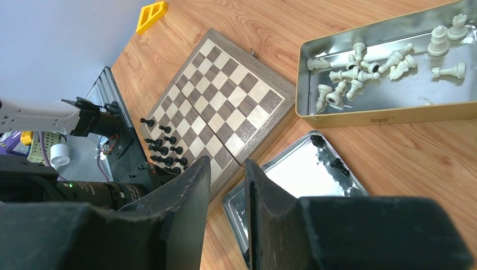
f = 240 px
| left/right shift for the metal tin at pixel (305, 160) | 10.4 centimetres to the right |
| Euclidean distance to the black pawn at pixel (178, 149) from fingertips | 32.9 centimetres |
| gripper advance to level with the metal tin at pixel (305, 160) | 10.7 centimetres |
